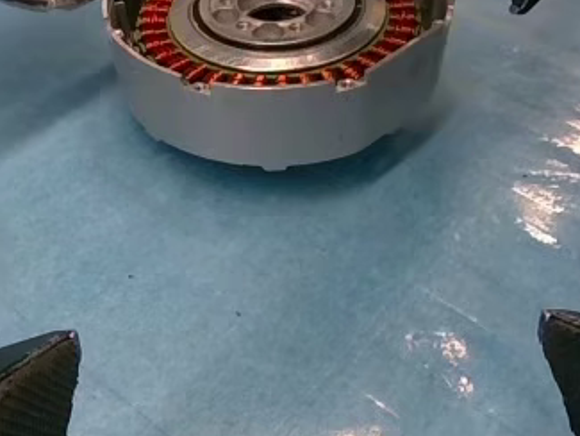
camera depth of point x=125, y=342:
5.9 inches
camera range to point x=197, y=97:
6.6 inches
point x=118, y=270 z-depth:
6.4 inches
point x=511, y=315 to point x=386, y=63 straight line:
2.6 inches
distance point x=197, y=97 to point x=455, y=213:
2.8 inches
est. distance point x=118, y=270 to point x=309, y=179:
2.2 inches
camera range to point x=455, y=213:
7.2 inches
